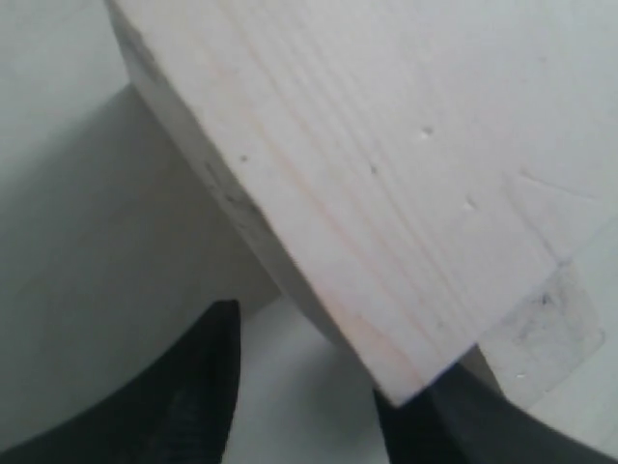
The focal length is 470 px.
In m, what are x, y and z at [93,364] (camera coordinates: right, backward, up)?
(-0.063, -0.140, -0.045)

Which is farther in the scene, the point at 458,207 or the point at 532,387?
the point at 532,387

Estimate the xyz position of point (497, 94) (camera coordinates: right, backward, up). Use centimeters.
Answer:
(3.2, -8.1, 2.0)

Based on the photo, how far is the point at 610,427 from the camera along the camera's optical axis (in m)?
0.204

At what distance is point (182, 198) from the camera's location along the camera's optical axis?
0.478 feet

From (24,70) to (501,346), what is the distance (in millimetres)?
154

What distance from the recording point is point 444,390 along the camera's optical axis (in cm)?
7.9

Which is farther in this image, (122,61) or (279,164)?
(122,61)

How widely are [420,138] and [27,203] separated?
0.112m

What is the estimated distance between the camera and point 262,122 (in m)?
0.068

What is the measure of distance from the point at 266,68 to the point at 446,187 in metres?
0.035

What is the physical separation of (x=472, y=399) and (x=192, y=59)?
2.62 inches

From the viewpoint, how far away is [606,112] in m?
0.088

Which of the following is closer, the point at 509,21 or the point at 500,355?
the point at 509,21

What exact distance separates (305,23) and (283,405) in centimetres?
12.8

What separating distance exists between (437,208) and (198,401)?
0.167 feet

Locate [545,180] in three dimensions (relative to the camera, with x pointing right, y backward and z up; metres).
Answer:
(0.042, -0.085, 0.005)

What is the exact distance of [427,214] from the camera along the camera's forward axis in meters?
0.078

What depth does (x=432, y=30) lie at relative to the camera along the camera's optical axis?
2.99 inches

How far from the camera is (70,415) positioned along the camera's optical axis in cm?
13.9

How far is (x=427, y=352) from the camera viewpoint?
79 mm
